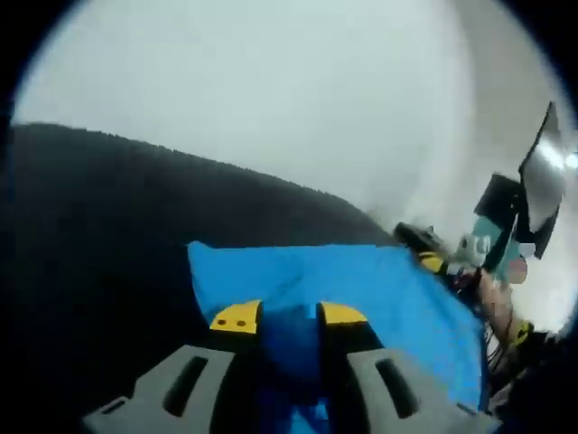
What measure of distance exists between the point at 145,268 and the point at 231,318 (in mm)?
74

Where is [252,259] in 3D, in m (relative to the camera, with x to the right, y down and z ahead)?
(-0.032, 0.033, 0.144)

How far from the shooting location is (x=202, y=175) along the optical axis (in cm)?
26.7

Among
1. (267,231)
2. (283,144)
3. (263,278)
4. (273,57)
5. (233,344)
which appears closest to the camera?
(233,344)

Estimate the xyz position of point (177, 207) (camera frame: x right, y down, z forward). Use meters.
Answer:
(-0.121, -0.010, 0.173)

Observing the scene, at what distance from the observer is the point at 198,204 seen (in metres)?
0.196

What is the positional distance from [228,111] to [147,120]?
176 mm

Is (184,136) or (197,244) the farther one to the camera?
(184,136)

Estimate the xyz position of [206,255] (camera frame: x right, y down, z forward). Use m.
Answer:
(-0.064, 0.028, 0.128)

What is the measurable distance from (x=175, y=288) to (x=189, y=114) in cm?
34.8

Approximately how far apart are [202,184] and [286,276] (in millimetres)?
179

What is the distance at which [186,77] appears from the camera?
249 millimetres

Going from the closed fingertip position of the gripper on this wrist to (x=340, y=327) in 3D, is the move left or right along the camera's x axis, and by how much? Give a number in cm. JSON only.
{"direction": "right", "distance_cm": 2.5}

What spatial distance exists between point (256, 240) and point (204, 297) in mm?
92

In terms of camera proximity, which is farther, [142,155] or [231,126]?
[231,126]

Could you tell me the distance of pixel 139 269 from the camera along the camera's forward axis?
95 millimetres

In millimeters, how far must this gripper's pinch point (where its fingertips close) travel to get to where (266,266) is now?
30

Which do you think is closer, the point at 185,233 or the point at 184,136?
the point at 185,233

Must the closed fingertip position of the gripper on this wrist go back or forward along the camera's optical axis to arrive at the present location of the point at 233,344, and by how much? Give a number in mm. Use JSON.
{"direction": "back", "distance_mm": 61}

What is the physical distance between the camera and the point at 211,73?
271 mm

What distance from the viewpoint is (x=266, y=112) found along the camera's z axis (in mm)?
385

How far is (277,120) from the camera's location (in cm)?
41.2

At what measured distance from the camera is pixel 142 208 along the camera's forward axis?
0.467 ft

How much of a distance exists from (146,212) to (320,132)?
46.8cm

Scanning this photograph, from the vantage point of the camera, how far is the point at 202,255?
12.7 cm

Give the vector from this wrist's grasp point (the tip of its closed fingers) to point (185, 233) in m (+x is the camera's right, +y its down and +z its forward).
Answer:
(-0.092, -0.036, 0.024)

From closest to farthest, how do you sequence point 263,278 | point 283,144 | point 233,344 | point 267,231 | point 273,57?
1. point 233,344
2. point 263,278
3. point 267,231
4. point 273,57
5. point 283,144
